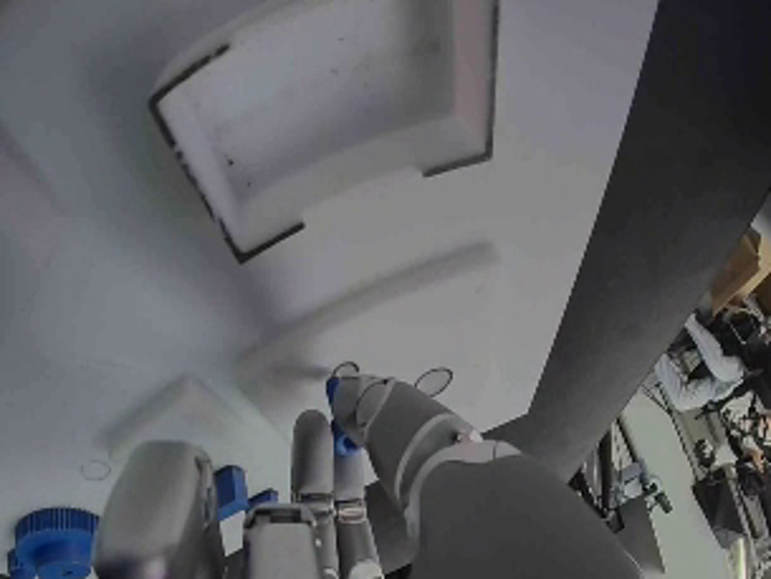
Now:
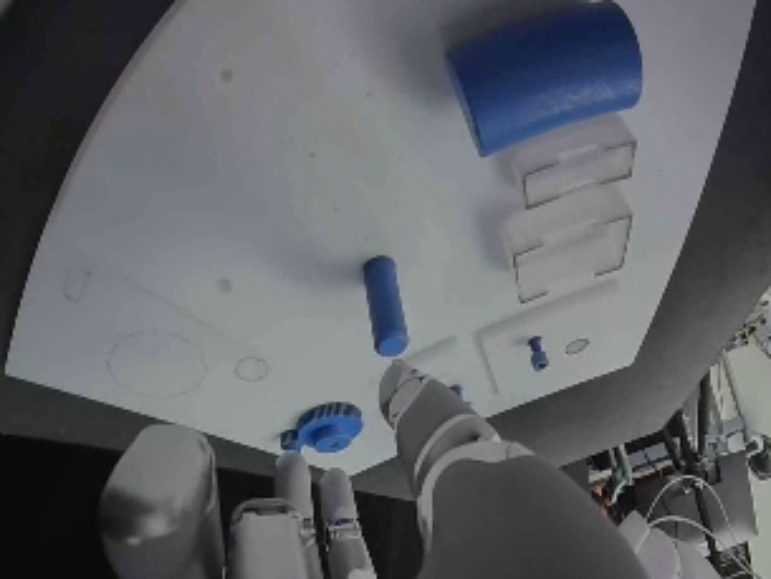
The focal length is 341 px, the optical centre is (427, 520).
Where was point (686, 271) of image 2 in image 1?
[609, 250]
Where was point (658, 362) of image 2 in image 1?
[559, 413]
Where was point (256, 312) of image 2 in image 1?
out of view
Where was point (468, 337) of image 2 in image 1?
[213, 376]
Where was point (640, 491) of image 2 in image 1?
hidden
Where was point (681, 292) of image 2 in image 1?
[599, 290]
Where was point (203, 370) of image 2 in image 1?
out of view
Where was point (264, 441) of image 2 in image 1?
out of view
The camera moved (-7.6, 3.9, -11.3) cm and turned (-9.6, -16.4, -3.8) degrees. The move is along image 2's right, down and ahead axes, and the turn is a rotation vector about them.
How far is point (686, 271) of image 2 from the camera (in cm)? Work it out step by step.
In image 1: (609, 250)
Lens distortion: too large to triangulate
Estimated depth ≈ 20.1 cm
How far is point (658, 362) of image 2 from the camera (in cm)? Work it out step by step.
In image 1: (559, 413)
Lens distortion: too large to triangulate
Estimated depth ≈ 35.2 cm
